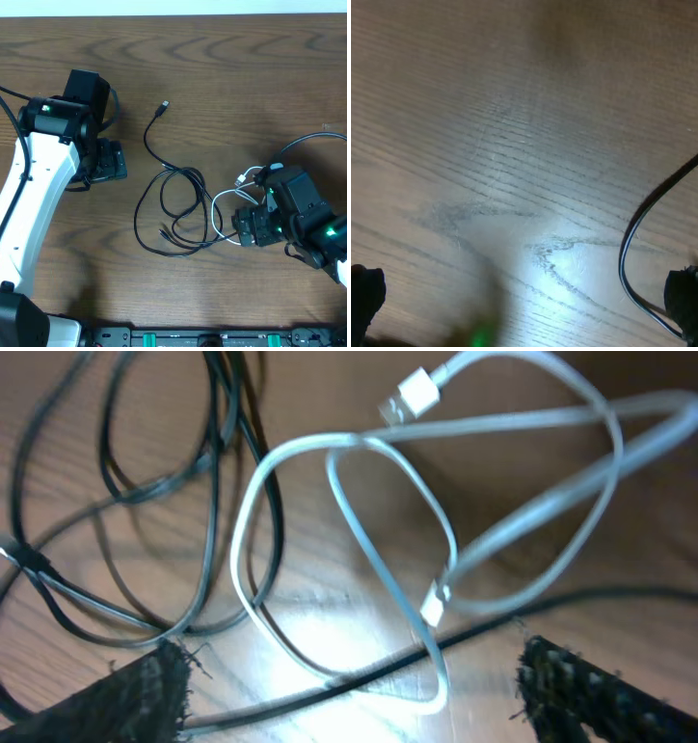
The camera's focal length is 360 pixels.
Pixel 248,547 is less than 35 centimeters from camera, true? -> yes
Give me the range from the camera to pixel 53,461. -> Roughly 21.6 centimeters.
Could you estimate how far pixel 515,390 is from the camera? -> 15.4 centimeters, roughly.
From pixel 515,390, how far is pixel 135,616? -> Roughly 22.9 centimeters in a straight line.
